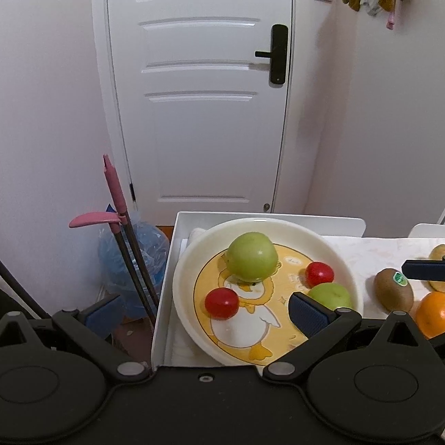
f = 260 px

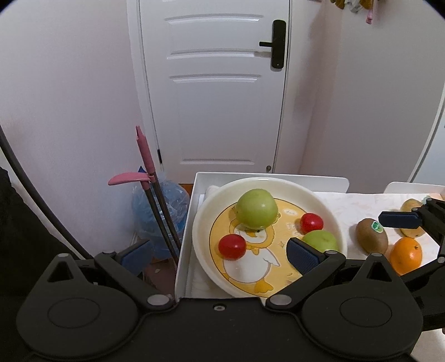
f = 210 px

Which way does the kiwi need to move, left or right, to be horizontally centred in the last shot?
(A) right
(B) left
B
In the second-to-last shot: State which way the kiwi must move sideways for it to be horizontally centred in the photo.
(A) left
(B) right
A
